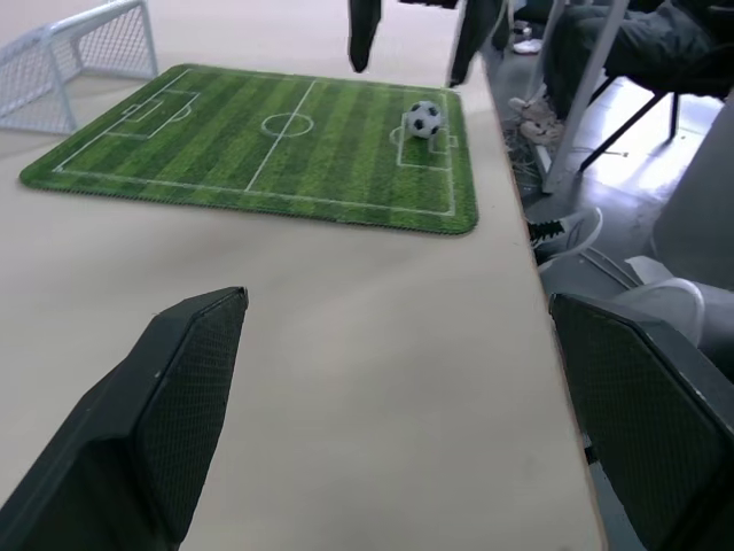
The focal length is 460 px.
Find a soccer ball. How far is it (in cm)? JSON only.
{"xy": [424, 115], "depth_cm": 27.3}
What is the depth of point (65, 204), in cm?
22.1
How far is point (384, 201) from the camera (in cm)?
23.0
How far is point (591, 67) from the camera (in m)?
1.210
